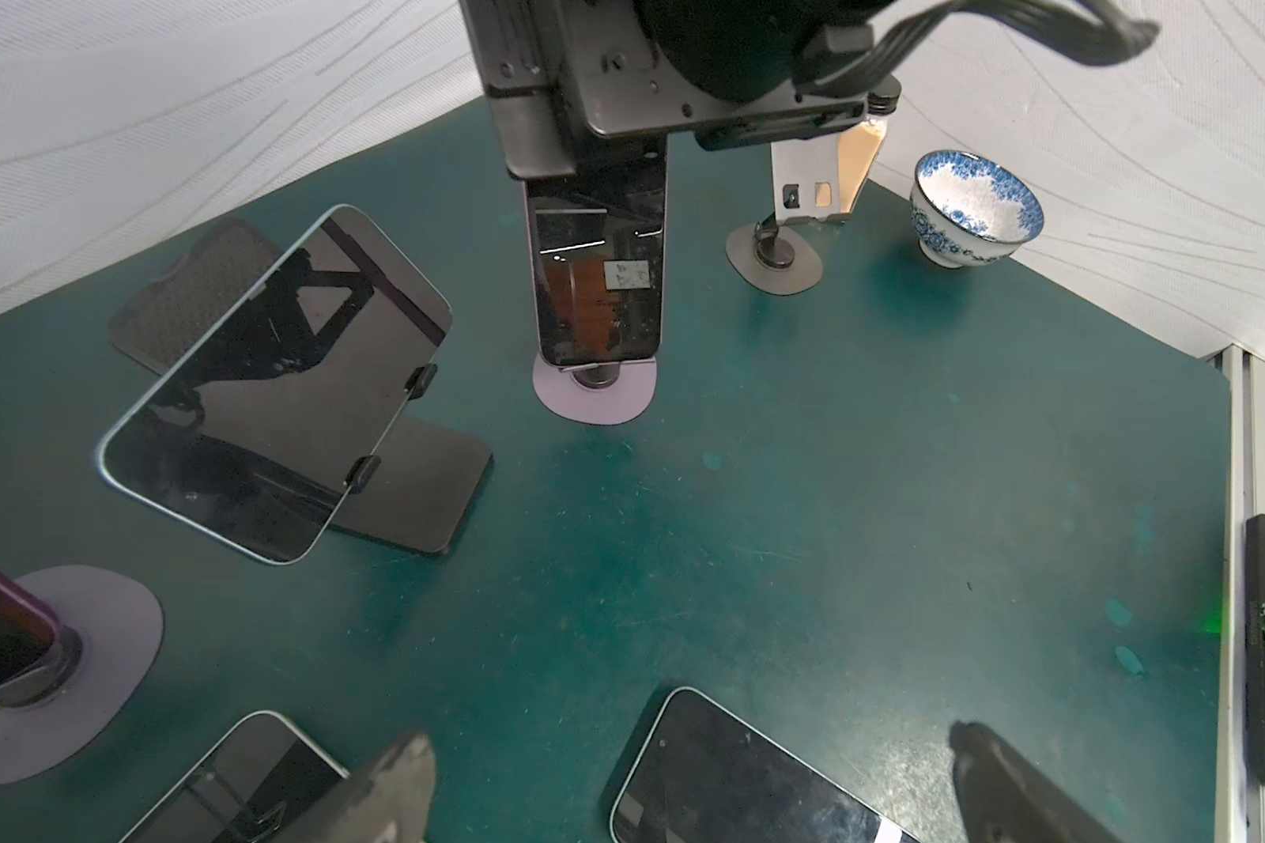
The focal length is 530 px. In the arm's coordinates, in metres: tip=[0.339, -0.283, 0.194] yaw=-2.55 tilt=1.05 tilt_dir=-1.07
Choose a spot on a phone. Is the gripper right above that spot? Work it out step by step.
Phone: pixel (729, 818)
Where the gripper would land: (621, 805)
Gap right in the picture ≈ 0.051 m
Gap up in the picture ≈ -0.005 m
Picture right, in the arm's axes = (cos(yaw), sin(yaw)) = (cos(-2.55), sin(-2.55)) = (-0.830, -0.558)
Picture up, in the arm's axes = (-sin(yaw), cos(yaw)) = (0.558, -0.830)
Move = gap right * picture right + gap up * picture up = 0.051 * (-0.830, -0.558) + (-0.005) * (0.558, -0.830) = (-0.045, -0.024) m
New position = tip + move = (0.339, -0.283) + (-0.045, -0.024) = (0.294, -0.307) m
Distance to move = sqrt((-0.045)^2 + (-0.024)^2) = 0.051 m
Lined up (within 0.02 m)? 0.051 >= 0.02, so no
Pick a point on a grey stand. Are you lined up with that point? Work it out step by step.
Grey stand: pixel (772, 255)
Where the gripper would land: (621, 805)
Gap right in the picture ≈ 0.103 m
Gap up in the picture ≈ 0.375 m
Picture right, in the arm's axes = (cos(yaw), sin(yaw)) = (cos(-2.55), sin(-2.55)) = (-0.830, -0.558)
Picture up, in the arm's axes = (-sin(yaw), cos(yaw)) = (0.558, -0.830)
Move = gap right * picture right + gap up * picture up = 0.103 * (-0.830, -0.558) + 0.375 * (0.558, -0.830) = (0.124, -0.369) m
New position = tip + move = (0.339, -0.283) + (0.124, -0.369) = (0.463, -0.652) m
Distance to move = sqrt(0.124^2 + (-0.369)^2) = 0.389 m
Lined up (within 0.02 m)? 0.389 >= 0.02, so no
